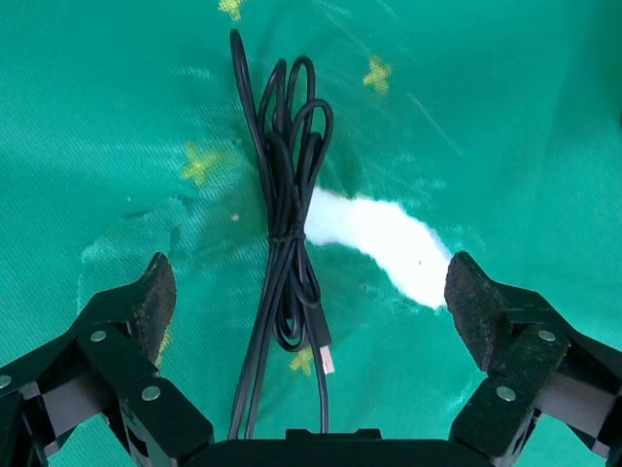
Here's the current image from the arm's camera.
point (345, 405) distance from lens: 169mm
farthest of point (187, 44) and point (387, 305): point (387, 305)
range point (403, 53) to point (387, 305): 101mm
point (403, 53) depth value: 172mm
